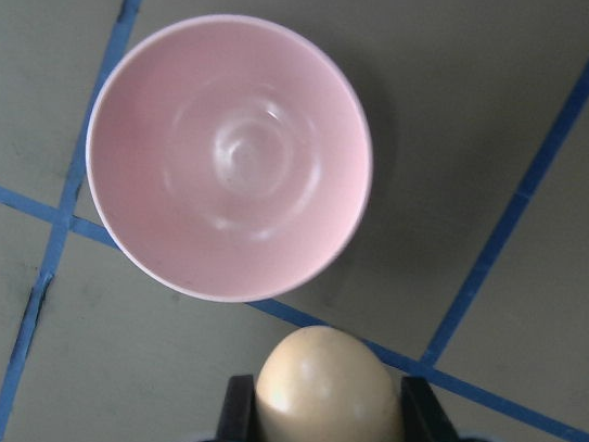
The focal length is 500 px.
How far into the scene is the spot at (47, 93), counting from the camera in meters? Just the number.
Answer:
0.288
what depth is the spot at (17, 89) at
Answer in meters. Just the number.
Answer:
0.289
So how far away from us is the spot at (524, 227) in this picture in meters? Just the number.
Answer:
0.283
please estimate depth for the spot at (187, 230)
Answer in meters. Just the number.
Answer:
0.274
